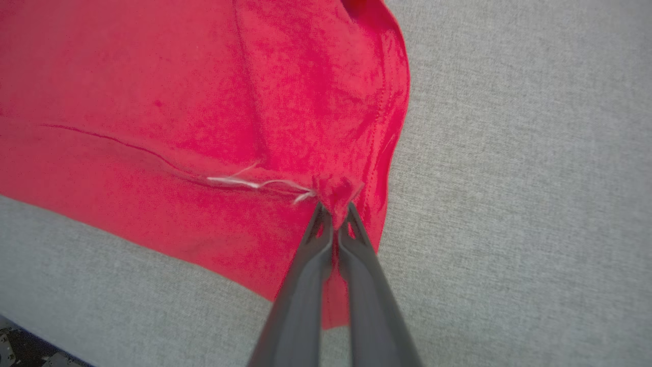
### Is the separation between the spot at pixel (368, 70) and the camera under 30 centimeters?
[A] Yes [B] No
A

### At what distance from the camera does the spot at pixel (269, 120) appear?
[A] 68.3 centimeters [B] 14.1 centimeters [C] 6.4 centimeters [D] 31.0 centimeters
B

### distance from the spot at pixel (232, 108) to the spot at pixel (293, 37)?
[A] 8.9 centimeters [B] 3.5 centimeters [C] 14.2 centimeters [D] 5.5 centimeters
D

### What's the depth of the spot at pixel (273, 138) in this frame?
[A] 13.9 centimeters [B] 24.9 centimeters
A

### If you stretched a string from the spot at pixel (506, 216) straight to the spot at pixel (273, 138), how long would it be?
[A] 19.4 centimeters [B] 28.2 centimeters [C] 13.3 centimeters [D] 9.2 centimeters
C

